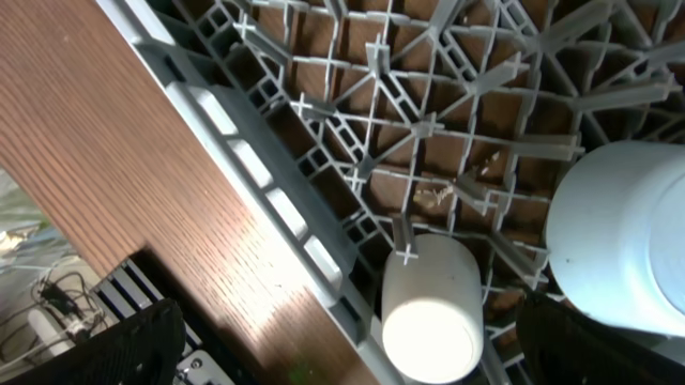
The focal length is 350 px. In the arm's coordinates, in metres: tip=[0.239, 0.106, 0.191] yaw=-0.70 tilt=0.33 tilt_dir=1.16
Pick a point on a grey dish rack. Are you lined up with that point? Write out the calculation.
Grey dish rack: pixel (188, 42)
Spot straight below the gripper: (367, 201)
Offset right in the picture ≈ -0.134 m
Offset up in the picture ≈ 0.121 m
Picture right, in the arm's axes = (cos(yaw), sin(yaw)) = (cos(-0.70), sin(-0.70)) = (0.765, -0.644)
Picture up, in the arm's axes = (-sin(yaw), cos(yaw)) = (0.644, 0.765)
Move = offset right × picture right + offset up × picture up = -0.134 × (0.765, -0.644) + 0.121 × (0.644, 0.765) = (-0.025, 0.179) m
New position = tip + move = (0.239, 0.106) + (-0.025, 0.179) = (0.214, 0.285) m
Length of the move = √((-0.025)² + 0.179²) = 0.181 m
Lined up (within 0.02 m)? 0.181 ≥ 0.02, so no
